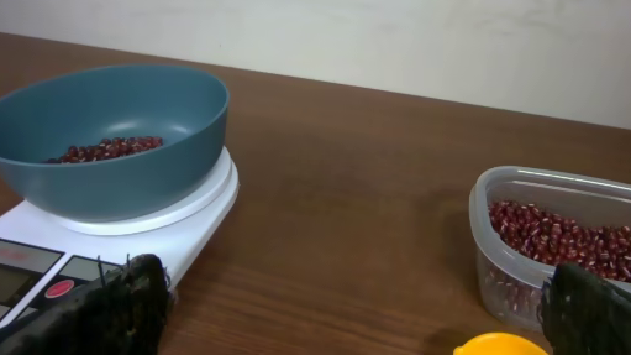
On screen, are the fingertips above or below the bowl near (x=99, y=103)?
below
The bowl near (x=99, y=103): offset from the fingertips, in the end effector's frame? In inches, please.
left 9.5 inches, down 2.2 inches and forward 10.6 inches
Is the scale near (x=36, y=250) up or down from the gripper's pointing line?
down
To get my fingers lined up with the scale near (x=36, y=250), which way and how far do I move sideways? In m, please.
left 0.230 meters
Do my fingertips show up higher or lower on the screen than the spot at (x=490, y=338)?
higher
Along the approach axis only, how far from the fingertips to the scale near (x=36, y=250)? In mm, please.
146 millimeters
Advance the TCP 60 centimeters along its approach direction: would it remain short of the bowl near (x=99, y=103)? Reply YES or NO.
NO
